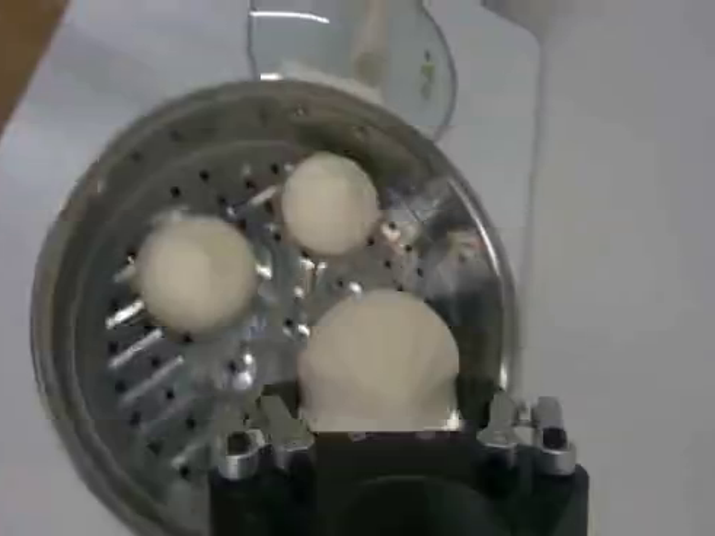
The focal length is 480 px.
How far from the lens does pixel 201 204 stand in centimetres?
34.7

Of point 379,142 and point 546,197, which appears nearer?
point 379,142

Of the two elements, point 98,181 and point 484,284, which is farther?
point 484,284

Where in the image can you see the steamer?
(56, 321)

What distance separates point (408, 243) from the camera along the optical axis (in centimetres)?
39.6

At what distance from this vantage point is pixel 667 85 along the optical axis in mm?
491

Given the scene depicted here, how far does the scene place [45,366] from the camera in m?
0.228

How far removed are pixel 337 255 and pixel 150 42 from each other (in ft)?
1.156

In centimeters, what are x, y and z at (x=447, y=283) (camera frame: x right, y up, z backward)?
(7.0, -1.2, -37.1)

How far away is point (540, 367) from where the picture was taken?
538 mm

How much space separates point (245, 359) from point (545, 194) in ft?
1.546

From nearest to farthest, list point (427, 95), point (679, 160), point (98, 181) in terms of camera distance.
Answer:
point (98, 181)
point (679, 160)
point (427, 95)

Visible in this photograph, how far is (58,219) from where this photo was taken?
0.244 meters

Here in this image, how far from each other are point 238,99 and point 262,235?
0.325 ft

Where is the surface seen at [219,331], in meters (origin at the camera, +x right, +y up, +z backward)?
(-0.096, -0.044, -0.328)

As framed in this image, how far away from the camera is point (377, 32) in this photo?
0.569m

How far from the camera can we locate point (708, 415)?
35.2cm

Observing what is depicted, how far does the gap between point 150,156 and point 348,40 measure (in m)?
0.393
